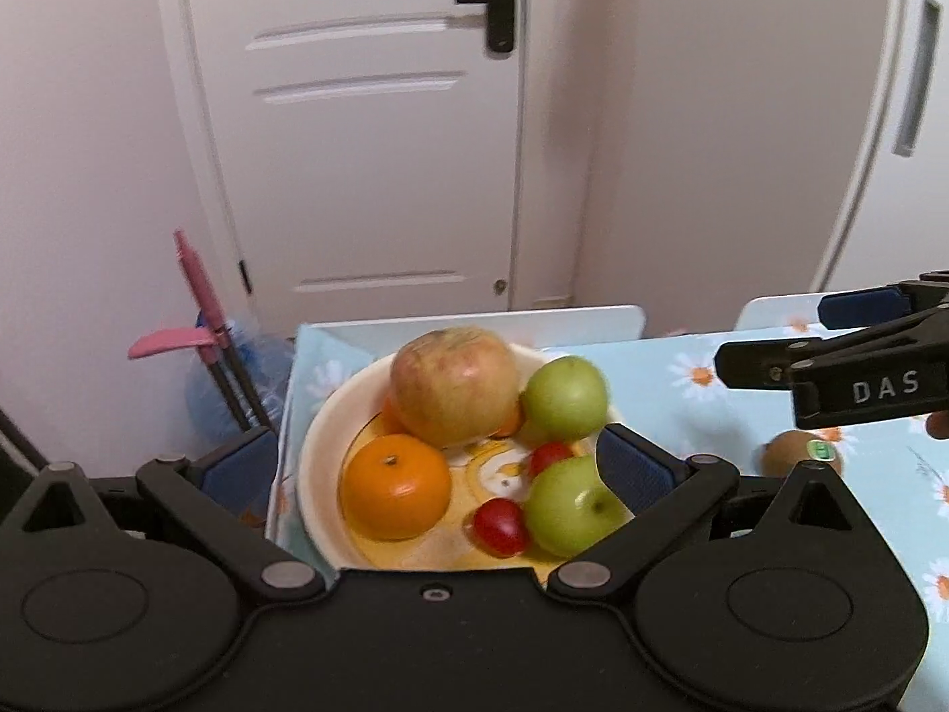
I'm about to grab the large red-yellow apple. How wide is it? About 7.1 centimetres.
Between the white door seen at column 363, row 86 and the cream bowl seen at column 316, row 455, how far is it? About 98.6 centimetres apart.
